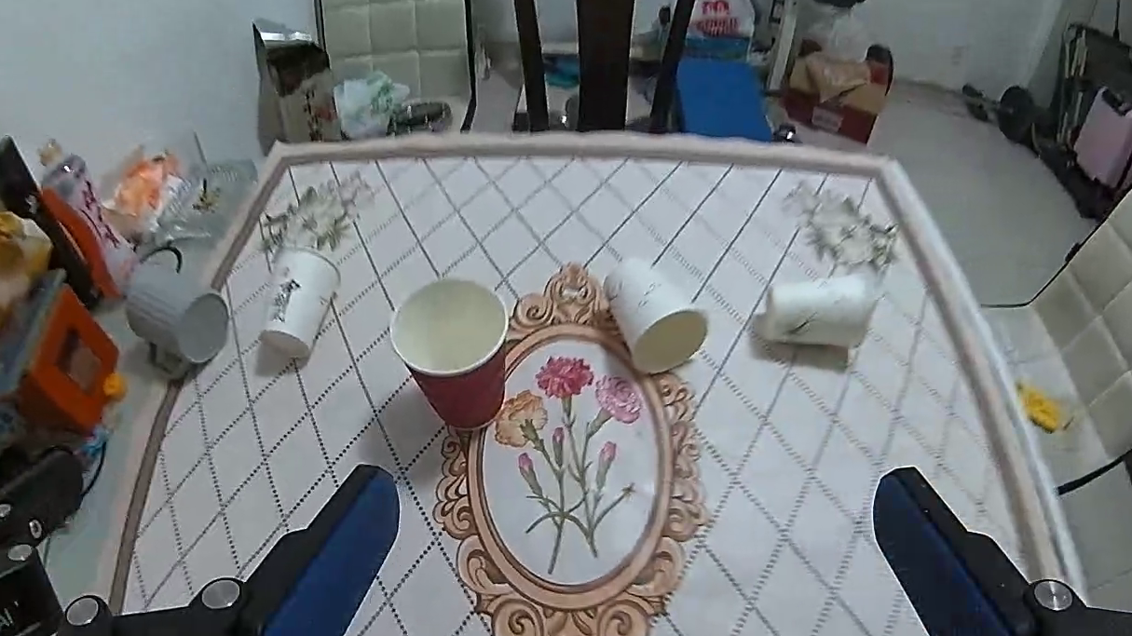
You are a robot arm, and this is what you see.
If you trim the photo inward from its right edge, which gets cut off first, the white cup at (662, 327) or the red cup at (450, 327)? Answer in JSON. -> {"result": "the white cup"}
A person stands opposite the camera, facing it. Is 'reach left from the white cup at (662, 327)' the right advice for getting the red cup at (450, 327)? Answer in JSON. -> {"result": "no"}
